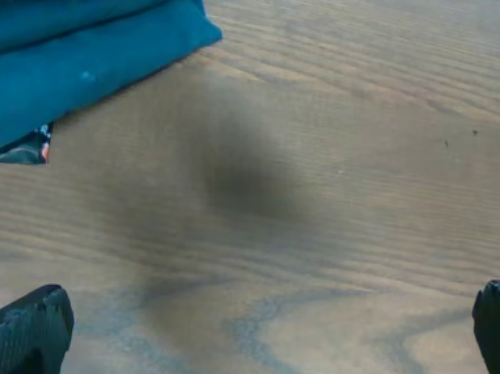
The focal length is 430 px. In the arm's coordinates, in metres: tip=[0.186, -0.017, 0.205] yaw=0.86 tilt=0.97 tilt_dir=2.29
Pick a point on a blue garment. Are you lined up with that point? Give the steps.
Blue garment: pixel (22, 42)
Going straight down, the gripper lands at: (202, 358)
Error right in the picture ~ -0.138 m
Error up in the picture ~ 0.178 m
Picture right, in the arm's axes = (cos(yaw), sin(yaw)) = (cos(0.86), sin(0.86)) = (0.652, 0.758)
Picture up, in the arm's axes = (-sin(yaw), cos(yaw)) = (-0.758, 0.652)
Move = error right * picture right + error up * picture up = -0.138 * (0.652, 0.758) + 0.178 * (-0.758, 0.652) = (-0.225, 0.011) m
Target = tip + move = (0.186, -0.017) + (-0.225, 0.011) = (-0.039, -0.006) m
Distance to move = sqrt((-0.225)**2 + 0.011**2) = 0.225 m
Lined up (within 0.02 m)? 0.225 >= 0.02, so no
